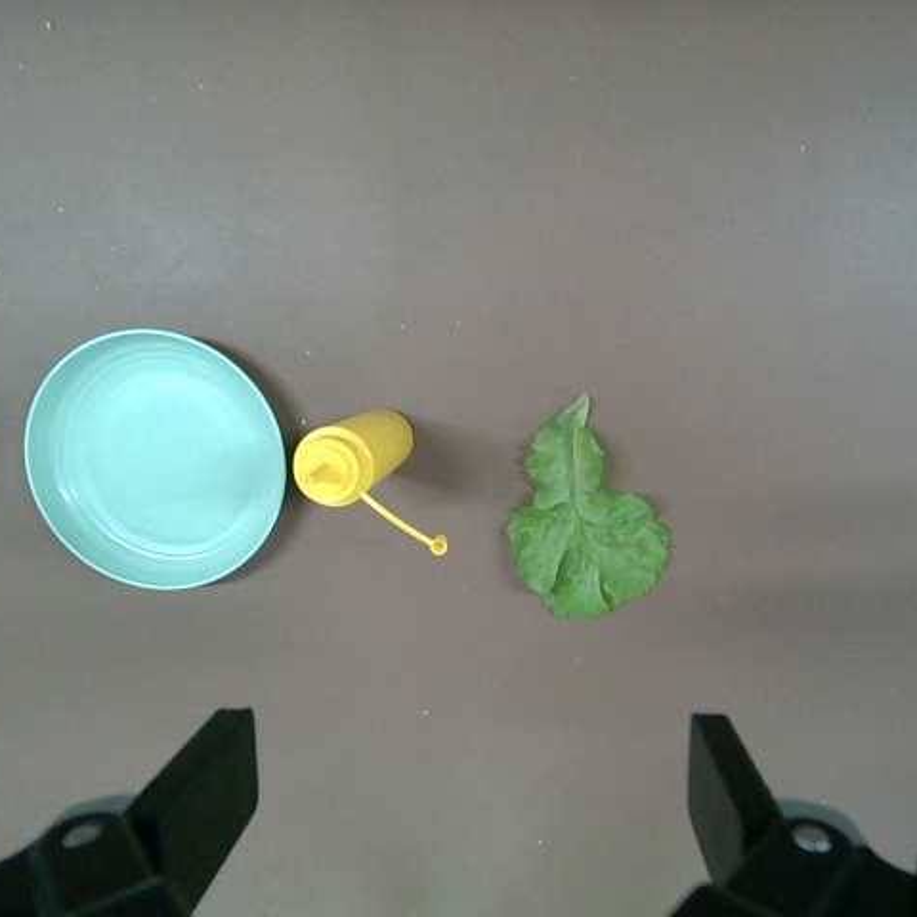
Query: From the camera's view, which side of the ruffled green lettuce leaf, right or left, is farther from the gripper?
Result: right
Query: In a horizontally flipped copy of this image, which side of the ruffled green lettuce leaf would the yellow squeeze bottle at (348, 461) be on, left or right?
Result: right
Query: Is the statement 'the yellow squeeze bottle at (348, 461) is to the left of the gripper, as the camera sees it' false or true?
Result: true
